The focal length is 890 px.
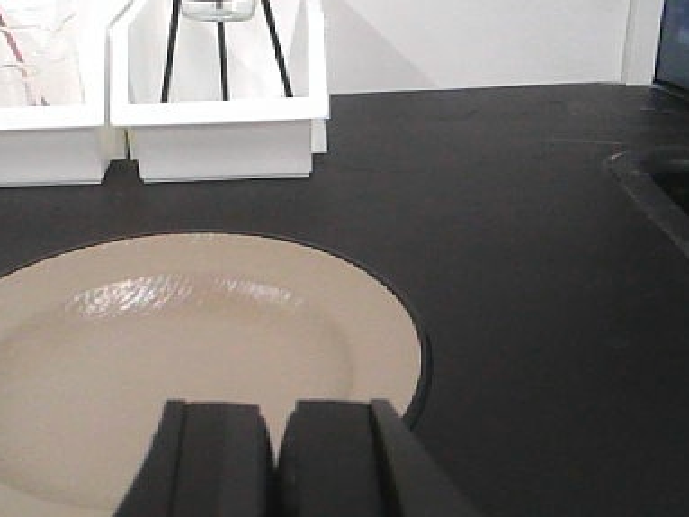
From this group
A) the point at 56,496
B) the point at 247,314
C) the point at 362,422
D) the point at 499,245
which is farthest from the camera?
the point at 499,245

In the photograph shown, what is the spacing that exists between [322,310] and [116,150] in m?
0.326

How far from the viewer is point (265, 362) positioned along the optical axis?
414mm

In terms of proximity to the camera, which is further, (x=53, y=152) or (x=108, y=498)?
(x=53, y=152)

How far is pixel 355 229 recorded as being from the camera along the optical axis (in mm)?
590

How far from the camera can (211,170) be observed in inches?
25.60

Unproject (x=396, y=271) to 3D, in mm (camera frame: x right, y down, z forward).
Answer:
(31, 8, 542)

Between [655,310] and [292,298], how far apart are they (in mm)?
204

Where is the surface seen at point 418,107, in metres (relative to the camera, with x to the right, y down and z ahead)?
(0.065, -0.135, 0.794)

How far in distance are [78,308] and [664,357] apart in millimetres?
293

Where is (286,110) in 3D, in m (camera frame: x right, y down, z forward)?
(-0.040, -0.104, 0.622)

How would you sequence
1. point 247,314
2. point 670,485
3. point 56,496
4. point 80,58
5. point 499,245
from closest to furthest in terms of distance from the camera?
point 56,496 → point 670,485 → point 247,314 → point 499,245 → point 80,58

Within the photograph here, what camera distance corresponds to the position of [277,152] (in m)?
0.644

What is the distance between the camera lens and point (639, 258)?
55.2 centimetres

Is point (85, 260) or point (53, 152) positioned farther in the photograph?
point (53, 152)

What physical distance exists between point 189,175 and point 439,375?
287mm

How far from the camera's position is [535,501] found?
37.2 centimetres

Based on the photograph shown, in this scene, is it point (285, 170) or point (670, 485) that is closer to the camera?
point (670, 485)

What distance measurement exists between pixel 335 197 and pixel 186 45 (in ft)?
0.708

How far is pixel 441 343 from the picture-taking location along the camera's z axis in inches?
18.65

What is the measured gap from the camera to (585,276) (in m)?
0.535

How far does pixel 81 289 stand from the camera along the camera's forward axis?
0.441m

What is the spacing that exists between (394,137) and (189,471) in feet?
2.139
